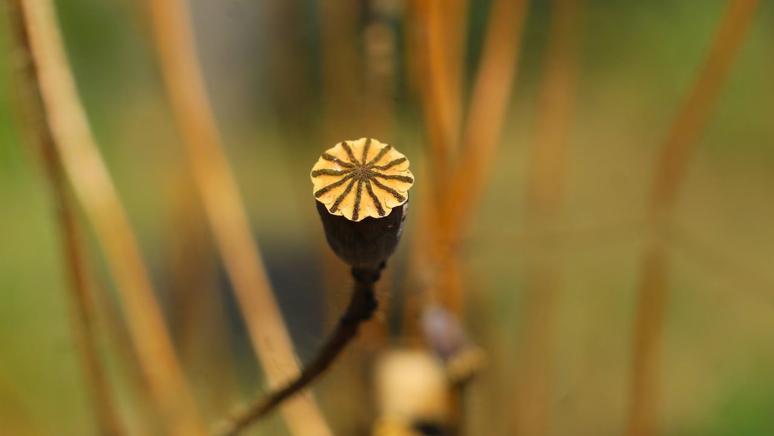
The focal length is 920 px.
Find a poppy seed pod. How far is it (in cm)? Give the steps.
Position in the image: (361, 200)
Edges: (360, 140), (364, 268)
Apparent span = √((364 − 360)² + (268 − 140)²) = 128 px
Real span ≈ 1.4 cm
Distance = focal length × real span ÷ apparent span = 920 × 1.4 ÷ 128 = 10.1 cm
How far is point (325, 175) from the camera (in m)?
0.10
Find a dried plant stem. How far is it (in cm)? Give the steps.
Position in the image: (323, 356)
Edges: (233, 435), (378, 272)
Apparent span = √((378 − 233)² + (435 − 272)²) = 218 px
Real span ≈ 2.8 cm
Distance = focal length × real span ÷ apparent span = 920 × 2.8 ÷ 218 = 11.8 cm
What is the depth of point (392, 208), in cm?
10.1
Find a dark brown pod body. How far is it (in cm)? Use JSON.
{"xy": [364, 236], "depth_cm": 10.2}
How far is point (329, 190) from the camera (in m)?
0.10
